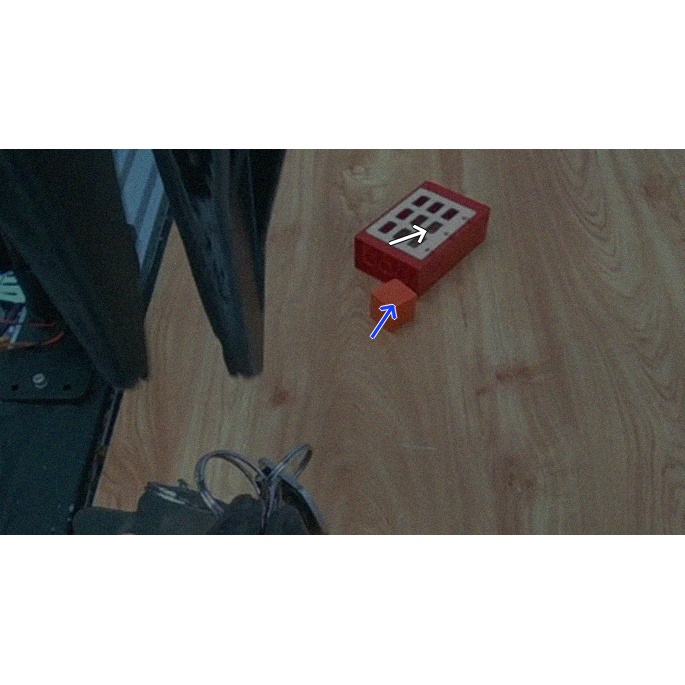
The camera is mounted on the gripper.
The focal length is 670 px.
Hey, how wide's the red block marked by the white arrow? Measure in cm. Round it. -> 7 cm.
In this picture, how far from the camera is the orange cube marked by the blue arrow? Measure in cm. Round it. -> 50 cm.
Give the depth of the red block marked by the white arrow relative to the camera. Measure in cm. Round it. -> 53 cm.
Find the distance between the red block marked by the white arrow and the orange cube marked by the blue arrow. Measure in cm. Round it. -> 8 cm.
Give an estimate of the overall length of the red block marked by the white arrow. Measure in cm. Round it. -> 10 cm.
